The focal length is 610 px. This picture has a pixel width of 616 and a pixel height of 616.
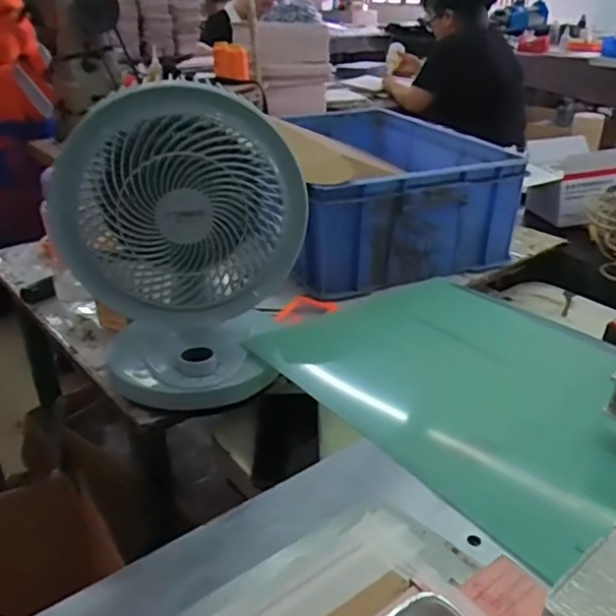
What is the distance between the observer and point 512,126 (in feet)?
6.751

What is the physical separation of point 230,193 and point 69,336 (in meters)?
0.351

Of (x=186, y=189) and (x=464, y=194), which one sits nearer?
(x=186, y=189)

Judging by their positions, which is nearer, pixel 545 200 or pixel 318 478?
pixel 318 478

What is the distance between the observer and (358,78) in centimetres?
255.1

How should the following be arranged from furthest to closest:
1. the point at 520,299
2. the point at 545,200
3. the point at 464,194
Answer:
the point at 545,200 → the point at 520,299 → the point at 464,194

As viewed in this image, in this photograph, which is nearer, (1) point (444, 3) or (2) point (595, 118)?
(2) point (595, 118)

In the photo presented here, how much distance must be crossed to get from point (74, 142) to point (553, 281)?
80.9 cm

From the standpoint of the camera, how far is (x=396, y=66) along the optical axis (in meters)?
2.370

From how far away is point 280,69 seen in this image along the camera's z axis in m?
1.513

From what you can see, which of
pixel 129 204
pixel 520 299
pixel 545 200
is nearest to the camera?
pixel 129 204

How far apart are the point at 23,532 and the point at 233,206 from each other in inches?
26.77

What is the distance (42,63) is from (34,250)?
153.3 centimetres

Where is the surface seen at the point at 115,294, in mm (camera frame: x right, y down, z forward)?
(-214, -15, 676)

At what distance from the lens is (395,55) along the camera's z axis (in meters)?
2.362

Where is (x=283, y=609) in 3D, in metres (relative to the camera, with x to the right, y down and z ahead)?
(-0.015, 0.186, 0.376)

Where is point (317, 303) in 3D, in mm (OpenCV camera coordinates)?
(13, -6, 822)

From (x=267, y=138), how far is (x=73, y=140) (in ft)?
0.539

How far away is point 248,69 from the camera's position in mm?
1459

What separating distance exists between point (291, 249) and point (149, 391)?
205 millimetres

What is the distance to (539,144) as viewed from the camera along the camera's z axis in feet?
4.108

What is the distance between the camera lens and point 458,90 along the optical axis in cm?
207.3

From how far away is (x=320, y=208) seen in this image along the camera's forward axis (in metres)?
0.803
